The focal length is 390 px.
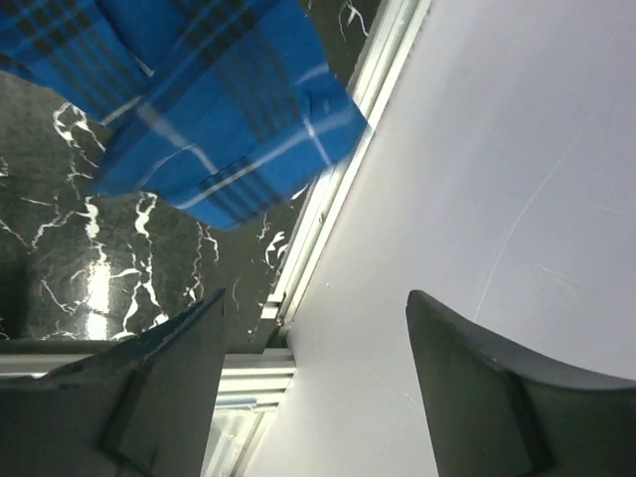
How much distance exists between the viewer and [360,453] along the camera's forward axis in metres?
0.319

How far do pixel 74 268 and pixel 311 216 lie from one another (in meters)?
0.191

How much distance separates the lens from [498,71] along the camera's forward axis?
0.221m

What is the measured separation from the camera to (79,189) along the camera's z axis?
0.262m

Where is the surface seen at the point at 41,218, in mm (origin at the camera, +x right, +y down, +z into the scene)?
(-194, -17, 266)

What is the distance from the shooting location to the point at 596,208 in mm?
170

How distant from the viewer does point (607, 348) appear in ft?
0.534

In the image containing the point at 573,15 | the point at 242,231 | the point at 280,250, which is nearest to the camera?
the point at 573,15

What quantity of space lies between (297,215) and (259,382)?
0.231m

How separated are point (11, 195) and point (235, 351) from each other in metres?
0.254

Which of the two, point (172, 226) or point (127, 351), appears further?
point (172, 226)

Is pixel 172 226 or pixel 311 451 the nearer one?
pixel 172 226

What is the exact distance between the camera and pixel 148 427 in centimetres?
7.5

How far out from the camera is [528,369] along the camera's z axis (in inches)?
2.76

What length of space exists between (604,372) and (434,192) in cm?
13.9

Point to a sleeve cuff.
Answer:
[219,119]

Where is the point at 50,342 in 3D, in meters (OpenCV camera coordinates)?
(-0.235, 0.086, 0.332)

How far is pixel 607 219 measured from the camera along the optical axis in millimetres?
166
